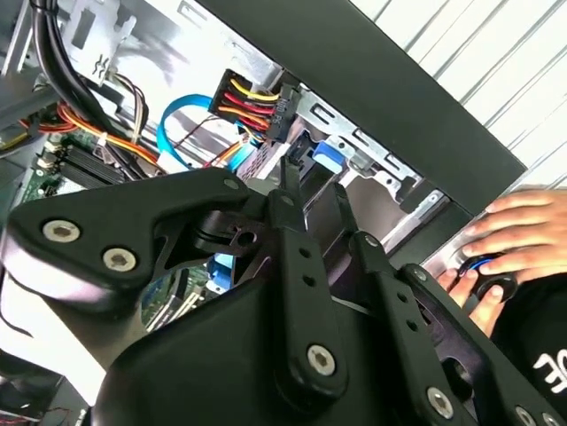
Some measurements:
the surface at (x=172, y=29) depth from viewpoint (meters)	0.291
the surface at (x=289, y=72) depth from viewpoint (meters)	0.150
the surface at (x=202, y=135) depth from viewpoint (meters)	0.342
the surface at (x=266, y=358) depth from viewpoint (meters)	0.068
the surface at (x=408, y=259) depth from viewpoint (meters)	0.204
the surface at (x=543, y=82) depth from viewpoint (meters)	0.326
